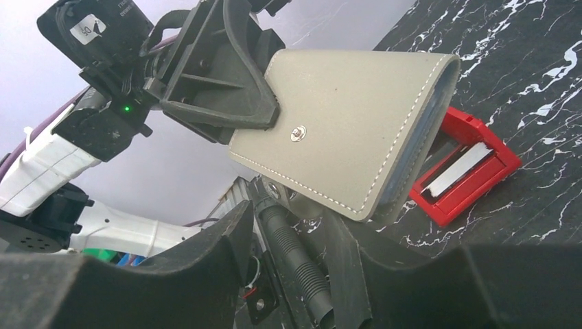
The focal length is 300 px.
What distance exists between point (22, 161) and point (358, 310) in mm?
419

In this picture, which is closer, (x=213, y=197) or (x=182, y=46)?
(x=182, y=46)

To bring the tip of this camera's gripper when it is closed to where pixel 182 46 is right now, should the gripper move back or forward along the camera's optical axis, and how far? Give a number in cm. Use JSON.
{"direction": "forward", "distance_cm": 5.8}

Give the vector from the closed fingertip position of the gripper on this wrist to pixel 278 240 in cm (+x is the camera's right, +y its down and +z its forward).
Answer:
(-2.1, 11.7, 40.3)

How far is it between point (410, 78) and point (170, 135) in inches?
28.23

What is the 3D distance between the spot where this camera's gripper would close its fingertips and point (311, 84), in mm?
63

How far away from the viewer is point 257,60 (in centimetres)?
22.5

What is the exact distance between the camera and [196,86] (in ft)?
0.633

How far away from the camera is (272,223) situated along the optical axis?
0.586 metres

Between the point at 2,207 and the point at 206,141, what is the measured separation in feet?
1.473

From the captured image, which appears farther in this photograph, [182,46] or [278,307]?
[278,307]

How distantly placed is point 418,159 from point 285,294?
0.481 meters

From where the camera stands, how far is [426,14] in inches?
25.48

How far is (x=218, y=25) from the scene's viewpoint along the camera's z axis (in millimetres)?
206

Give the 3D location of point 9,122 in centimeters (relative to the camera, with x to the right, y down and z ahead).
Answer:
(-60.0, -9.7, 62.7)

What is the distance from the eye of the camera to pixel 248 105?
0.169 metres

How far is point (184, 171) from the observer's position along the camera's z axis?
2.630ft

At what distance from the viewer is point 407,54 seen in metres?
0.123

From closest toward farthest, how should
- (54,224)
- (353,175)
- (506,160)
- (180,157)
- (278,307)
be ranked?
(353,175) → (506,160) → (54,224) → (278,307) → (180,157)

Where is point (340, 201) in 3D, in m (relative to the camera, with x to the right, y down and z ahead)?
(0.019, 0.013, 0.114)

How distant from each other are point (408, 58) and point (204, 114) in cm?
11.4

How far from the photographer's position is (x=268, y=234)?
587 mm

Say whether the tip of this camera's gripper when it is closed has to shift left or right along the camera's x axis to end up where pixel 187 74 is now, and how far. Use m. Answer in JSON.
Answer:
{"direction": "left", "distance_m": 0.066}

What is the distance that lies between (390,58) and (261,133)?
7.3 centimetres

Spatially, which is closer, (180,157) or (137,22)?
(137,22)

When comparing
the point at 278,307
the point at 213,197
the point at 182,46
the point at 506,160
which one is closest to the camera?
the point at 182,46

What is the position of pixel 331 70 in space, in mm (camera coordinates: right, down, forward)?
(20, -48, 146)
